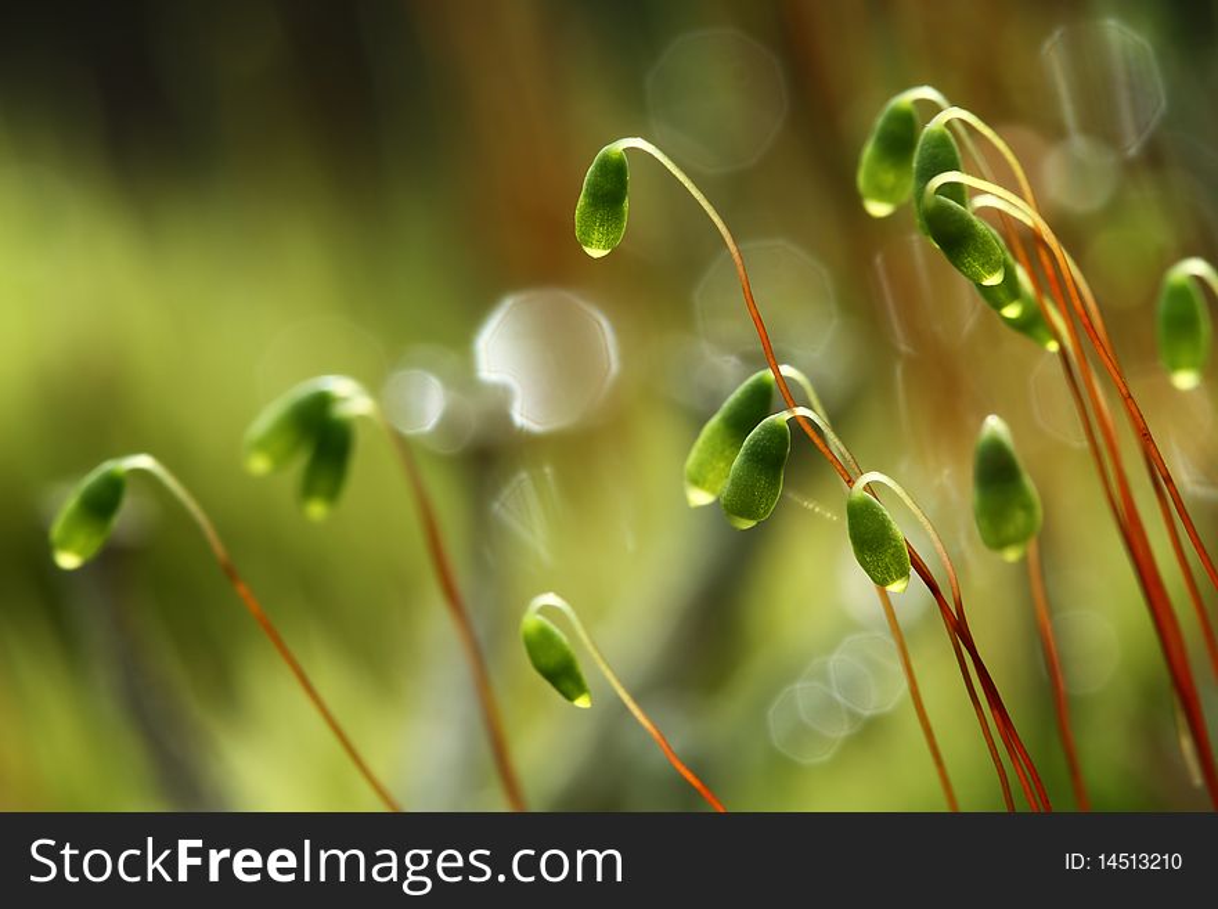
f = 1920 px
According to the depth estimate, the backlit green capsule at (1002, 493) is 0.037 m from the camera.
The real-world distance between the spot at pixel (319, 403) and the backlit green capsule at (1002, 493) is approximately 0.017 m.
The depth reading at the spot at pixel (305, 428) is 0.046 m.
